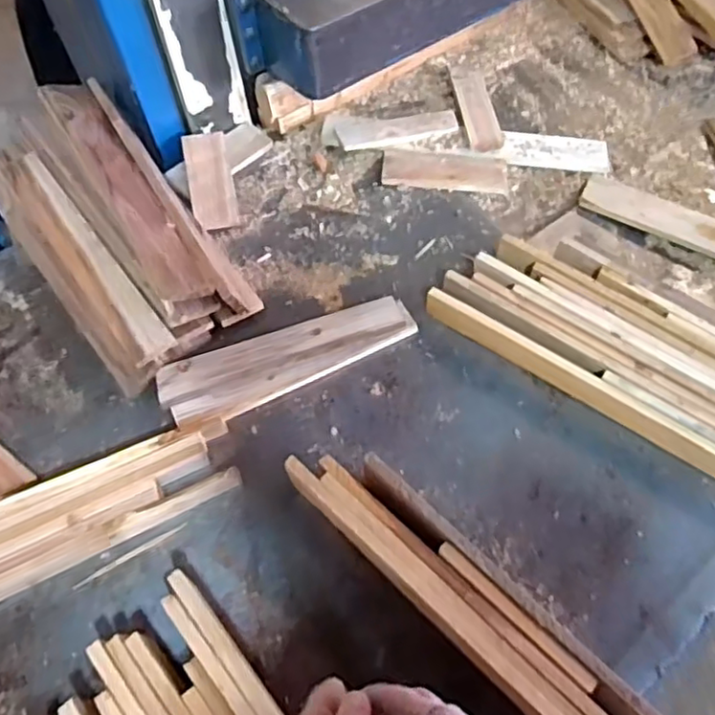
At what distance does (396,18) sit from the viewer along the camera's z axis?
940 millimetres

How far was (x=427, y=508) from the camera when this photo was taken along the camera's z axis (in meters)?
0.72

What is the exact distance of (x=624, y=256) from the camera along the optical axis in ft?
3.19

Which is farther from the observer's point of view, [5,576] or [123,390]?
[123,390]

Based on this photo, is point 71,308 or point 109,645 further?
point 71,308

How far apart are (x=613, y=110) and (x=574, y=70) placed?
140mm

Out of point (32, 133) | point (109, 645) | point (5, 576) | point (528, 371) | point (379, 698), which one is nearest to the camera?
point (379, 698)

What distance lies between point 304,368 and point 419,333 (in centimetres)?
17.0

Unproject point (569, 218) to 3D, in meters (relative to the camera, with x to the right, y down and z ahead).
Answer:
(0.337, -0.222, 0.999)

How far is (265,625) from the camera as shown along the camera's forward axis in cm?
74.9

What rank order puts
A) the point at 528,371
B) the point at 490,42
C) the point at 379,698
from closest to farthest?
the point at 379,698
the point at 528,371
the point at 490,42

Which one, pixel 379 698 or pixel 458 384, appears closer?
pixel 379 698

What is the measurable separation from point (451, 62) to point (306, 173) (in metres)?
0.38

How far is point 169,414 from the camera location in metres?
0.85

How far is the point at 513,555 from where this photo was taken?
0.77m

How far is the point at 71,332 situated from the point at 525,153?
0.76m

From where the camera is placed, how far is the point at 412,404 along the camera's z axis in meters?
0.87

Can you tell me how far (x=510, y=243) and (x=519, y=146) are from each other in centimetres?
25.5

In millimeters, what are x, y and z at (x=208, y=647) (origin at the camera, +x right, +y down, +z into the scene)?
(-146, 286, 684)

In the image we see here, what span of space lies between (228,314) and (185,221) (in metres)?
0.15

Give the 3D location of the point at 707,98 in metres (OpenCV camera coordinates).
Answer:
(0.643, -0.476, 1.115)

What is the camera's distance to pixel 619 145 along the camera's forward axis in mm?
1087

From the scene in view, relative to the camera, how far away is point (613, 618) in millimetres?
731
